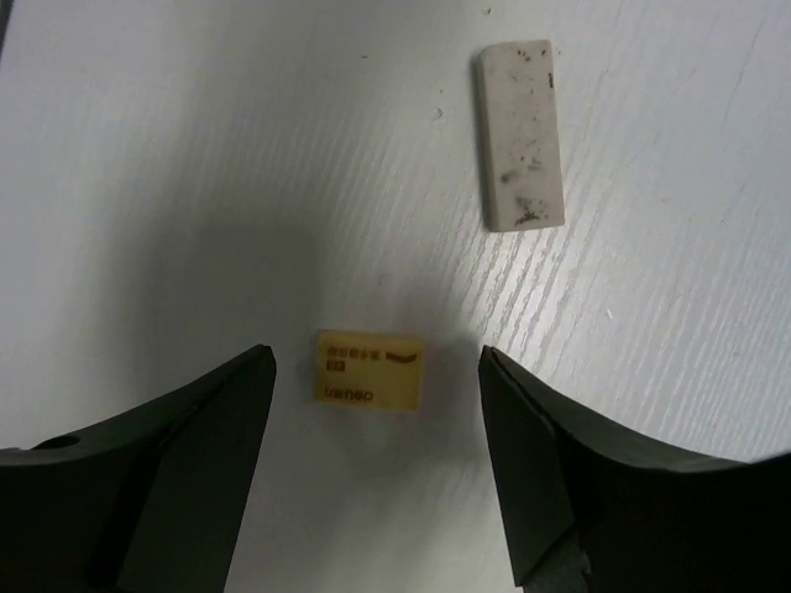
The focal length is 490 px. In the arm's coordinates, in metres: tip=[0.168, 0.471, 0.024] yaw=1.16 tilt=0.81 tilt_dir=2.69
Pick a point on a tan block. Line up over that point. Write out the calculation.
Tan block: at (368, 366)
Where the gripper would land: (375, 357)
Offset right in the picture ~ -0.002 m
Offset up in the picture ~ -0.003 m
Picture right, in the arm's axes = (cos(yaw), sin(yaw)) = (cos(1.16), sin(1.16)) = (0.399, 0.917)
Picture up, in the arm's axes = (-sin(yaw), cos(yaw)) = (-0.917, 0.399)
Move = offset right * picture right + offset up * picture up = -0.002 * (0.399, 0.917) + (-0.003) * (-0.917, 0.399) = (0.002, -0.003) m
Goal = tip + move = (0.168, 0.471) + (0.002, -0.003) = (0.170, 0.468) m
Distance to move = sqrt(0.002**2 + (-0.003)**2) = 0.004 m
Lined up to begin with (within 0.02 m)? 0.004 < 0.02, so yes
